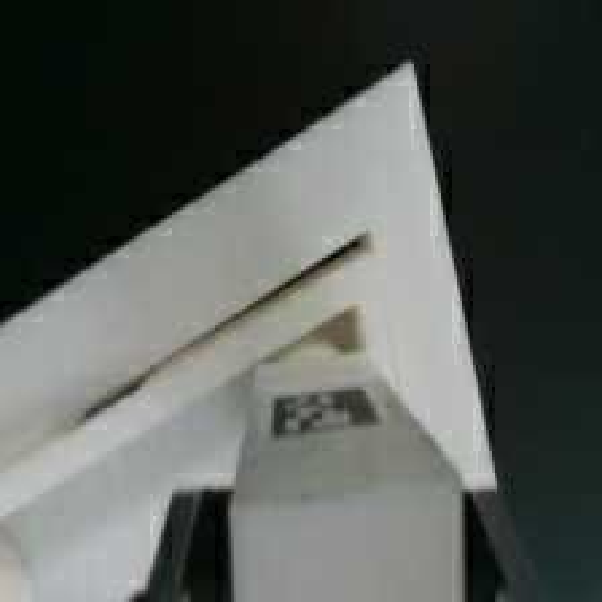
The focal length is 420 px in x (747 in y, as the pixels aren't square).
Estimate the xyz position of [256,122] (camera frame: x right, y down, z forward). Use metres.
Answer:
(-0.016, -0.032, 0.139)

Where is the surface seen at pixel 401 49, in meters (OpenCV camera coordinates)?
(0.032, -0.045, 0.140)

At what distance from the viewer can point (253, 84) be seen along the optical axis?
0.456 feet

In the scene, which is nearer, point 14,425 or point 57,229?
point 14,425

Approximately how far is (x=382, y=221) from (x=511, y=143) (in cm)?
5.8

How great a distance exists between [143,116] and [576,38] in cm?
14.4

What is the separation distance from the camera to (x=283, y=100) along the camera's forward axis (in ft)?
0.46

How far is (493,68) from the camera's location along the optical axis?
14.1cm

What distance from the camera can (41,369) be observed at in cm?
11.7

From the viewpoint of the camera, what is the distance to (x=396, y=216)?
4.54 inches

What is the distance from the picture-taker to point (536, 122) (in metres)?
0.14

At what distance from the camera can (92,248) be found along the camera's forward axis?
0.462 ft

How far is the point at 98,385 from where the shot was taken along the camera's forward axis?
0.385 ft

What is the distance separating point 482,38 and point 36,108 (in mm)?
146

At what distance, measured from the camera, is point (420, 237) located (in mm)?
116

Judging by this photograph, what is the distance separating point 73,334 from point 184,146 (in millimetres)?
47

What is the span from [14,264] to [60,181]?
0.072 ft

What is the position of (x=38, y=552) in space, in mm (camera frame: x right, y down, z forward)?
(-90, 49, 144)

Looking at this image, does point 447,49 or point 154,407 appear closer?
point 154,407

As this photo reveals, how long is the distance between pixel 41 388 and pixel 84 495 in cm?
3.6

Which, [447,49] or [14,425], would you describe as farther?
[447,49]
